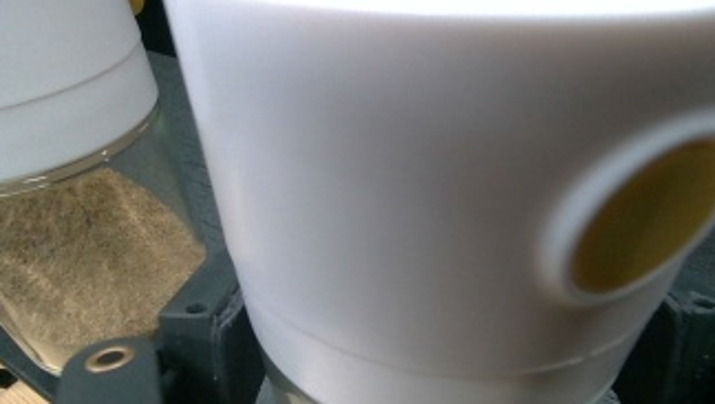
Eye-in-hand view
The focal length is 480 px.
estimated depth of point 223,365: 2.7 in
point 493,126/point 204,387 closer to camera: point 493,126
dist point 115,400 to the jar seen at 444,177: 1.8 in
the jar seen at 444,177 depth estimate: 1.6 in
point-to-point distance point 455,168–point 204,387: 2.1 in
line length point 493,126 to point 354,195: 0.5 in
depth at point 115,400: 2.2 in
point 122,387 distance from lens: 2.3 in
